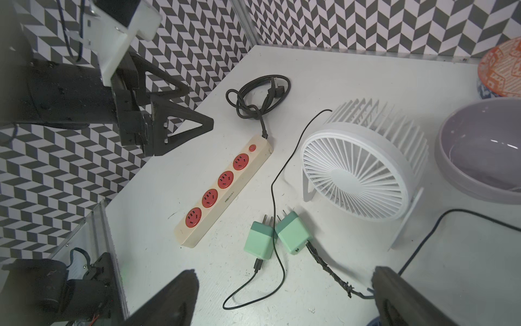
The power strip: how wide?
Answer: It measures about 0.050 meters.
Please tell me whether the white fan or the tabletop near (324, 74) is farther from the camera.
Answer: The tabletop is the more distant one.
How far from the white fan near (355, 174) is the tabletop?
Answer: Estimated: 0.338 meters.
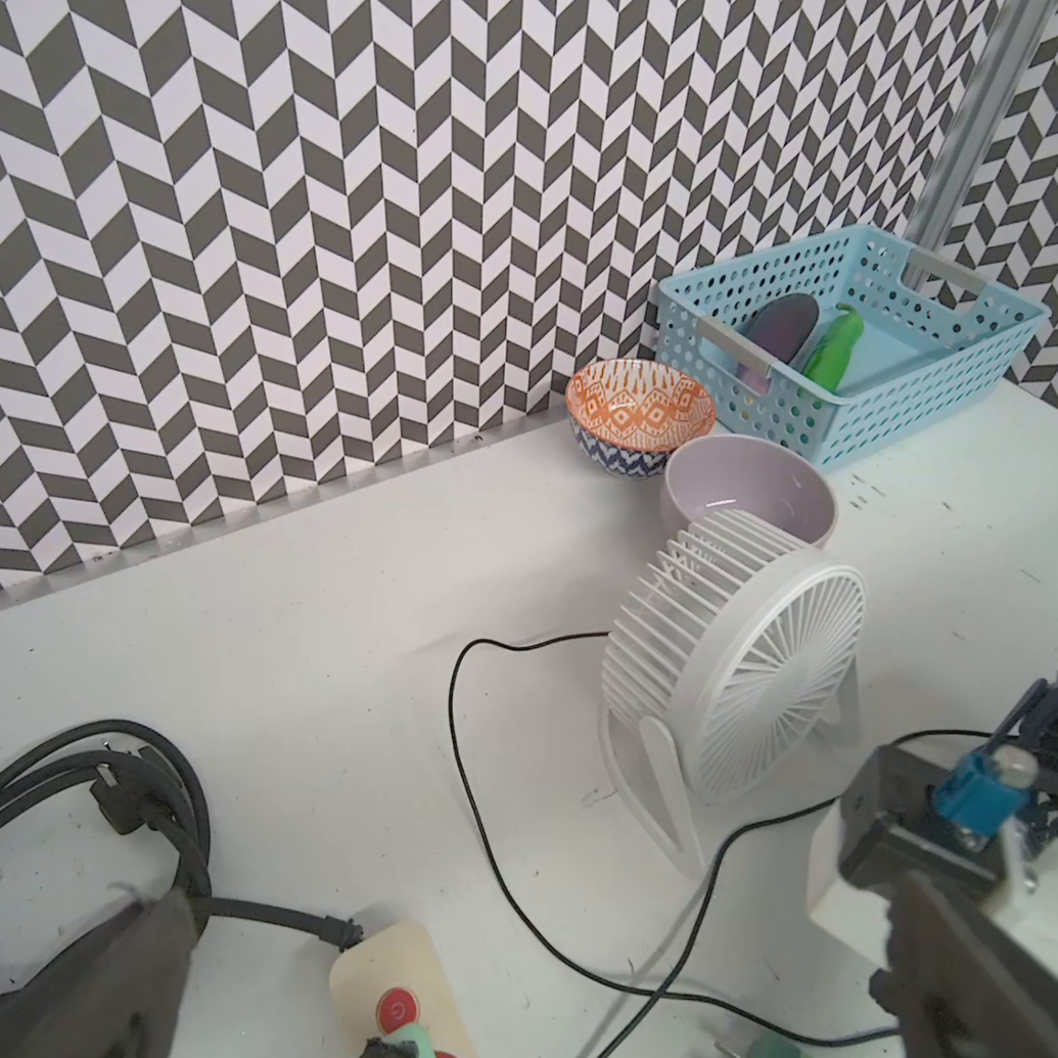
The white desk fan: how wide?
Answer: It measures about 0.162 meters.
